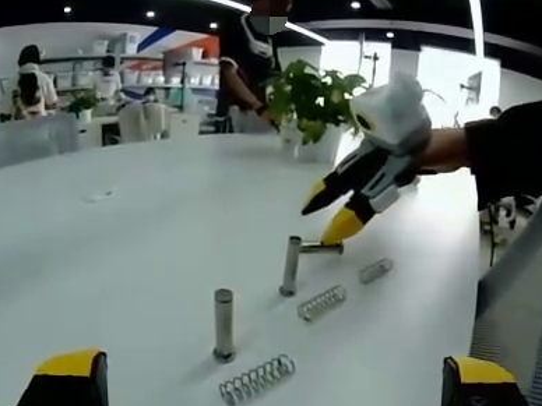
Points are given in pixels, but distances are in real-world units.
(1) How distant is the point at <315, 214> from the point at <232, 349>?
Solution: 0.323 meters
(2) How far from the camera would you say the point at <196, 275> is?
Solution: About 0.292 meters.
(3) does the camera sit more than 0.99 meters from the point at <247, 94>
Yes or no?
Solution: Yes.
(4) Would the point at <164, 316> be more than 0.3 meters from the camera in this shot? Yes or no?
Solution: No.
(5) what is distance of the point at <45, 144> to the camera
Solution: I'd say 0.870 meters.
